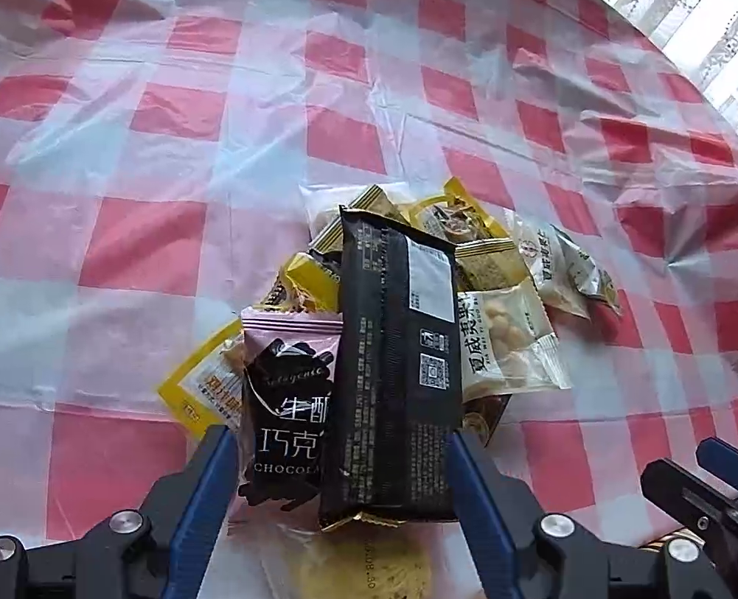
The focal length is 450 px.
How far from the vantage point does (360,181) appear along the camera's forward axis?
281mm

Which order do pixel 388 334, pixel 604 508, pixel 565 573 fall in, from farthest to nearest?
pixel 604 508 > pixel 388 334 > pixel 565 573

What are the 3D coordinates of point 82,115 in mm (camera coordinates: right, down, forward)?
(-171, -115, 222)

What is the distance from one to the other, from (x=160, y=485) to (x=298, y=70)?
0.32 m

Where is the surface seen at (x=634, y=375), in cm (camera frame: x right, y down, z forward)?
(20.6, 5.6, 30.7)

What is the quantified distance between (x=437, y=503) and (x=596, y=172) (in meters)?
0.41

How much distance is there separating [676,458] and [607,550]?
0.31 meters

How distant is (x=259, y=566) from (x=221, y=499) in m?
0.08

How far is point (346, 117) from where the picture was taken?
0.31m

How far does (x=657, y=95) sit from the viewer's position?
0.45 m

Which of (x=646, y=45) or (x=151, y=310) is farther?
(x=646, y=45)

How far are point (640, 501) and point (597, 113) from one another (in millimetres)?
408

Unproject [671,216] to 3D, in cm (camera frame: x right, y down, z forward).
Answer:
(32.7, -9.2, 40.8)

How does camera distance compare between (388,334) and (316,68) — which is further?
(316,68)

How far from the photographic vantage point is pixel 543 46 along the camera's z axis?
455 mm

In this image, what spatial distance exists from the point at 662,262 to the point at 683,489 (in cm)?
36.0

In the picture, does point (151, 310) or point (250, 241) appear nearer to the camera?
point (151, 310)

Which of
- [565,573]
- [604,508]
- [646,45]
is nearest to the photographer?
[565,573]

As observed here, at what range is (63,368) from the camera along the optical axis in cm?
15.5

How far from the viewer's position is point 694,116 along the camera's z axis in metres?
0.42

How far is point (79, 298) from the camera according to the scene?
0.17 metres

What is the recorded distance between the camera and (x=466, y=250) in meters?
0.25

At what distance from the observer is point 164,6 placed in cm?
30.0
